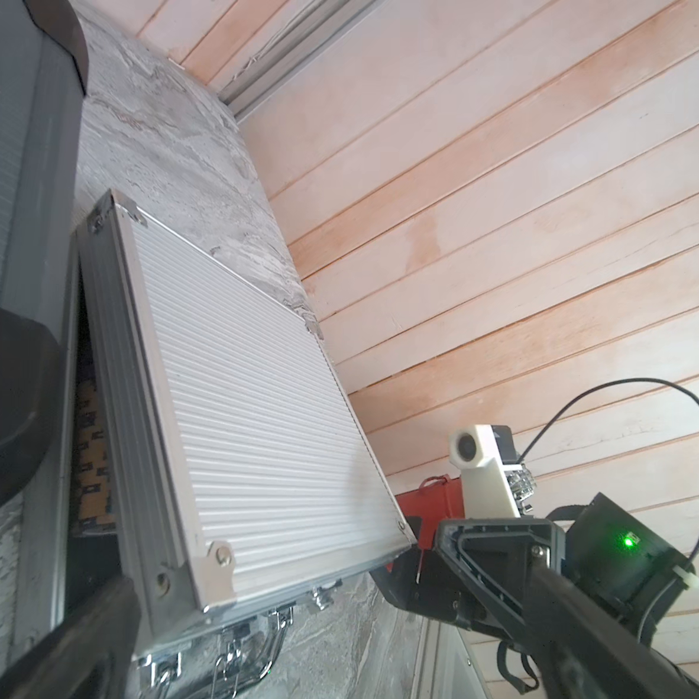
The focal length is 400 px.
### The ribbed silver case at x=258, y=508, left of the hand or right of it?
Left.

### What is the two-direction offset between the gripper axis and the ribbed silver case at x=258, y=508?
It's 1.3 inches to the left and 1.9 inches down.

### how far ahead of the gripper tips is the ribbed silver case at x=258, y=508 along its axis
The ribbed silver case at x=258, y=508 is 2.8 inches ahead.

